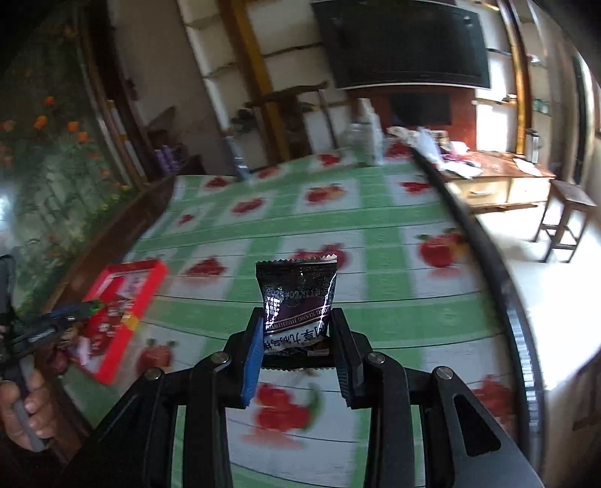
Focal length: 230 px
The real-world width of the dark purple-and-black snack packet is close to 0.034 m.
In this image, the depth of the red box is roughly 0.296 m.
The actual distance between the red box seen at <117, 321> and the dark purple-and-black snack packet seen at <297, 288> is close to 0.369 m.
